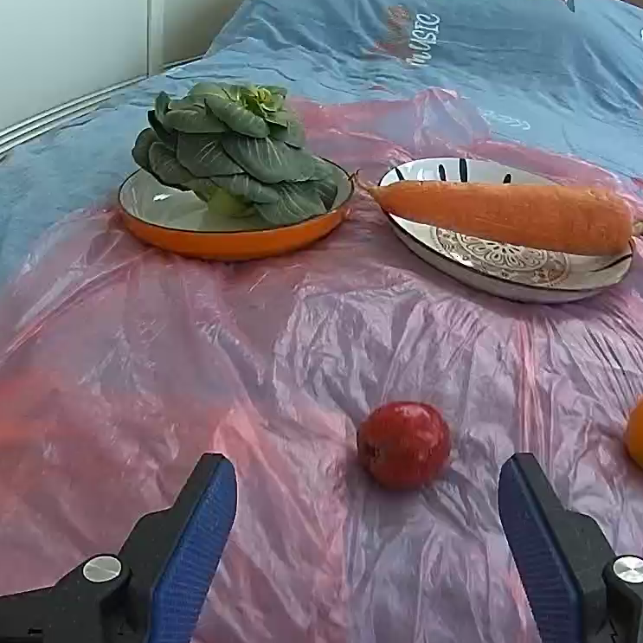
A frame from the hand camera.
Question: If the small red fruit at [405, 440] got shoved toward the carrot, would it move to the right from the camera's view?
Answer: Yes.

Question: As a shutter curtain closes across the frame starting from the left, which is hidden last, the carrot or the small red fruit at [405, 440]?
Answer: The carrot.

